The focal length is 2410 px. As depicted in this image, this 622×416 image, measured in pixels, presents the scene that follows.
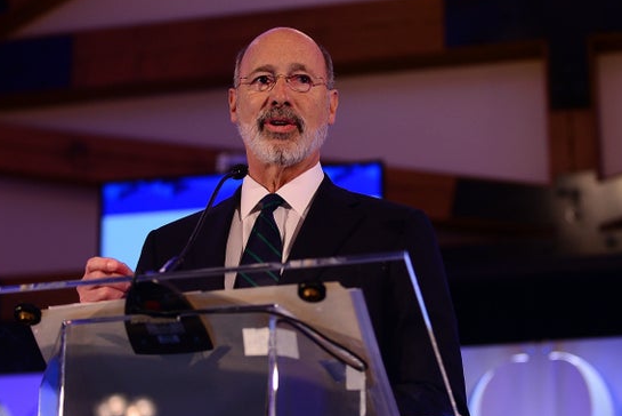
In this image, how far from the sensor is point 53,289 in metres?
3.68

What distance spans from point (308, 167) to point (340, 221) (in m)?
0.50

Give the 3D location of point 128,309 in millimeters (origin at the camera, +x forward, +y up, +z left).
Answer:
(3624, -151, 274)

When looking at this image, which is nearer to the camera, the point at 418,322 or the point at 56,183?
the point at 418,322

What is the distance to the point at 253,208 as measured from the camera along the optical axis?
4.83 metres

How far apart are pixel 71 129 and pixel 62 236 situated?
22.2 inches

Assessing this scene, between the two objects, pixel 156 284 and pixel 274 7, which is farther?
pixel 274 7

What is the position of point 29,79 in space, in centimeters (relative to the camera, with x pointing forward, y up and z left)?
(1226, 65, 143)

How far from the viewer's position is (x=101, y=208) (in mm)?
10967

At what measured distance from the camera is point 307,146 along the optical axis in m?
5.12

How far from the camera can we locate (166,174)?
37.9 feet

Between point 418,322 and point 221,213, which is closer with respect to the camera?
point 418,322

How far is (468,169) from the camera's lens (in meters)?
11.1

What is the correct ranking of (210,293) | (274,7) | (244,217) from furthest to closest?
1. (274,7)
2. (244,217)
3. (210,293)

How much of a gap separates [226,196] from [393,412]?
22.1 ft

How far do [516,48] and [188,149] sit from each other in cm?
168

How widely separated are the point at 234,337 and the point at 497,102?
765 cm

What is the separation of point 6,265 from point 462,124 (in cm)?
254

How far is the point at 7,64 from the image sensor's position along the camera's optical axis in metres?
12.4

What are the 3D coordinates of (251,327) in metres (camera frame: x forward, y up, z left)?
(3.52, -0.17, 0.09)

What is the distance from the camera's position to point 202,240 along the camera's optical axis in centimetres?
481

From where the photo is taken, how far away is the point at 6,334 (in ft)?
13.2

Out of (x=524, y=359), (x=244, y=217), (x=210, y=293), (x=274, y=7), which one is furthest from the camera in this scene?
(x=274, y=7)
